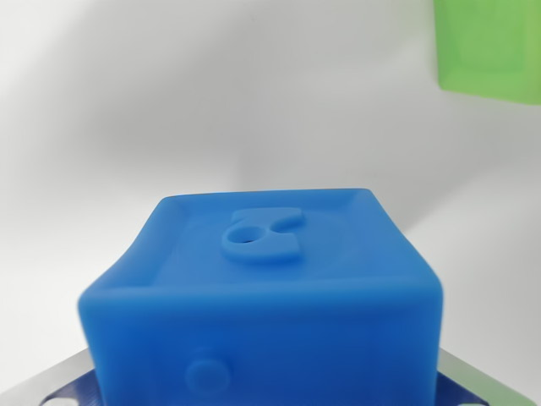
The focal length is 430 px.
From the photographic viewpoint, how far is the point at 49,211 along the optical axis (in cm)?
15.4

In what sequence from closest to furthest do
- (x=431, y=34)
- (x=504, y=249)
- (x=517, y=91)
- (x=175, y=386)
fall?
(x=175, y=386)
(x=517, y=91)
(x=431, y=34)
(x=504, y=249)

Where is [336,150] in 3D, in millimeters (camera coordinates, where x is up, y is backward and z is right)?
(18, -146, 20)

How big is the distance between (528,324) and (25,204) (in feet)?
0.630

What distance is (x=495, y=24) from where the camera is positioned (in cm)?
9.9

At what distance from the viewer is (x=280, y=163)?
148 mm

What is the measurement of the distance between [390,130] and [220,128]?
57 millimetres

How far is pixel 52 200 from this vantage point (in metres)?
0.153

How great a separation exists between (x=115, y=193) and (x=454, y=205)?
0.120 metres

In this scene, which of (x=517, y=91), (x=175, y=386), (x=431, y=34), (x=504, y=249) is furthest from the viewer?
(x=504, y=249)

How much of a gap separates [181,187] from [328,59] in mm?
66

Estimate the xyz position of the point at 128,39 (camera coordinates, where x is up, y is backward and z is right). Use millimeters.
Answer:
(52, -136, -47)

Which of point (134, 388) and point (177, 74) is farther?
point (177, 74)

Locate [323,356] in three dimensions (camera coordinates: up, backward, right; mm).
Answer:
(-24, -68, 7)

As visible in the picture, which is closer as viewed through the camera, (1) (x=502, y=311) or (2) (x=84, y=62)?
(2) (x=84, y=62)

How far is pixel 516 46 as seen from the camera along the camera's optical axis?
0.092 metres

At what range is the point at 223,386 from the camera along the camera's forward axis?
0.227 feet

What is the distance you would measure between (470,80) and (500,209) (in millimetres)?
56

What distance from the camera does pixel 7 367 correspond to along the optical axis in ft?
0.575

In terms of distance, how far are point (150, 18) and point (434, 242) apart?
122mm

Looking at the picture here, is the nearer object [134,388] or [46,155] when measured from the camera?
[134,388]

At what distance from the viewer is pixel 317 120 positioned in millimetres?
143

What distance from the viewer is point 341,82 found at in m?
0.139
